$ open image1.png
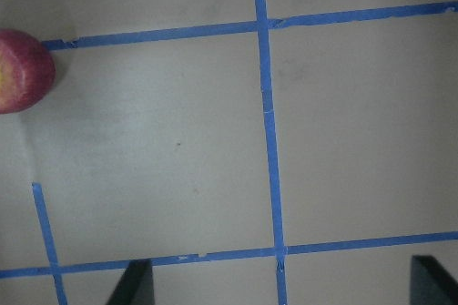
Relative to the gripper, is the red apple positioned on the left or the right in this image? left
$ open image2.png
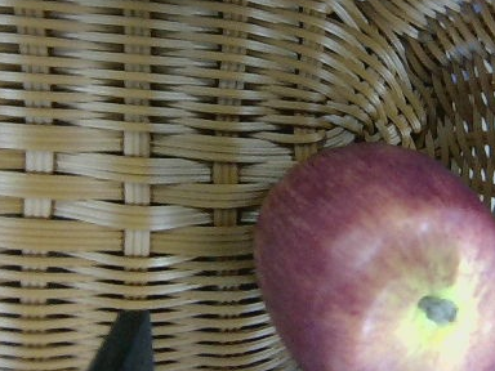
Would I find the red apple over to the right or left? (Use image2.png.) right
